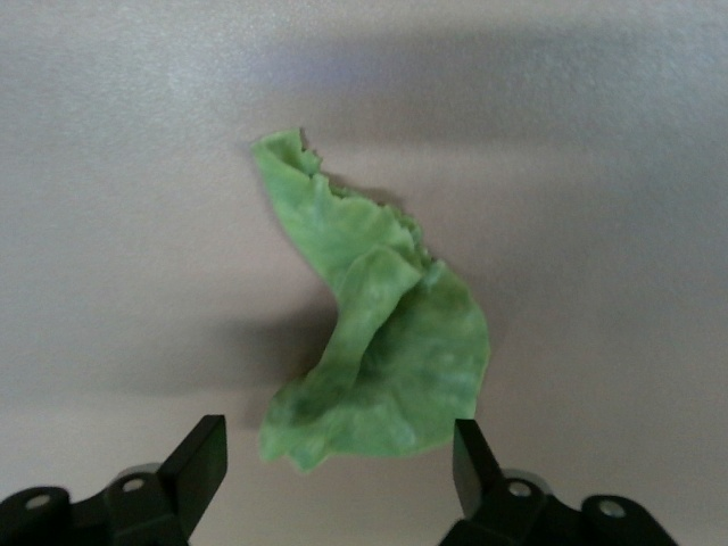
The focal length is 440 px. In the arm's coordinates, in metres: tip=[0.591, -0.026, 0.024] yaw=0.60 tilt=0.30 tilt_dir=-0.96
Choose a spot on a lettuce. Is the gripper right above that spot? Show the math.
Lettuce: at (398, 372)
Where the gripper would land: (342, 409)
Offset right in the image ≈ 0.024 m
Offset up in the image ≈ 0.015 m
Image right, in the arm's axes = (cos(yaw), sin(yaw)) = (cos(0.60), sin(0.60)) = (0.825, 0.565)
Image up, in the arm's axes = (-sin(yaw), cos(yaw)) = (-0.565, 0.825)
Move = offset right × image right + offset up × image up = 0.024 × (0.825, 0.565) + 0.015 × (-0.565, 0.825) = (0.011, 0.026) m
New position = tip + move = (0.591, -0.026) + (0.011, 0.026) = (0.602, 0.000) m
Distance to move = √(0.011² + 0.026²) = 0.028 m
Lined up (within 0.02 m)? 0.028 ≥ 0.02, so no
